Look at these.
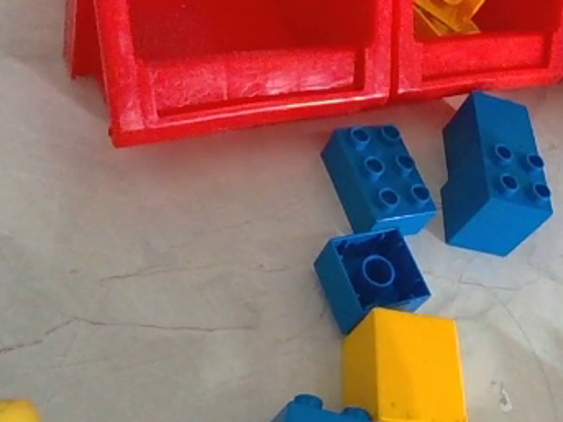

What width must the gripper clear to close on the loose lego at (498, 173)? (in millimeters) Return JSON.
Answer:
{"answer_mm": 44}
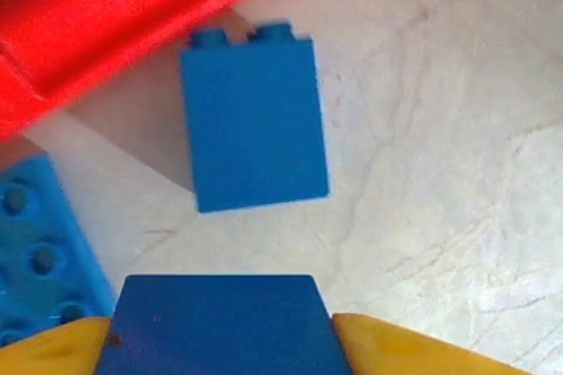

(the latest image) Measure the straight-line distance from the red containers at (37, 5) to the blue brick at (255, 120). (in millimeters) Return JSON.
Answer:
{"answer_mm": 54}
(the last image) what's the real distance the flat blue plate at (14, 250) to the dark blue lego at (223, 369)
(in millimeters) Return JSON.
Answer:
{"answer_mm": 91}
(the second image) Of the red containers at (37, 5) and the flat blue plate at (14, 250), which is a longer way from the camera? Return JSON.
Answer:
{"answer": "flat blue plate"}
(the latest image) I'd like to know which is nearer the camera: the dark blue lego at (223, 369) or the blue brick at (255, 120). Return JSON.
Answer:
{"answer": "dark blue lego"}
